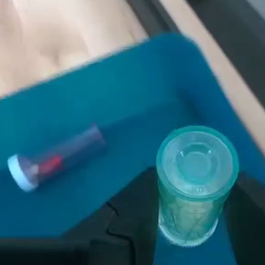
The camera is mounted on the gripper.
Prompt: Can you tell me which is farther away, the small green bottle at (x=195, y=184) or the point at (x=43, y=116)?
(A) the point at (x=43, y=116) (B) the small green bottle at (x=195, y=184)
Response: (A)

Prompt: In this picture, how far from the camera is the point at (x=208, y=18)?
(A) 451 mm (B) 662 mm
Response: (B)

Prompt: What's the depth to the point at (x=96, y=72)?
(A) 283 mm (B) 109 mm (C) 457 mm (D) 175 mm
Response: (D)

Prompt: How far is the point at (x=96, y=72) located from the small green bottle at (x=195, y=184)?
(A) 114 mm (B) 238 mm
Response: (A)

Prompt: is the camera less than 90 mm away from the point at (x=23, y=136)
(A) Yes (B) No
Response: (B)

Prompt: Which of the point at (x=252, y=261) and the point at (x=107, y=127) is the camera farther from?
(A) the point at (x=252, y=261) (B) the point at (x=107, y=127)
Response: (B)

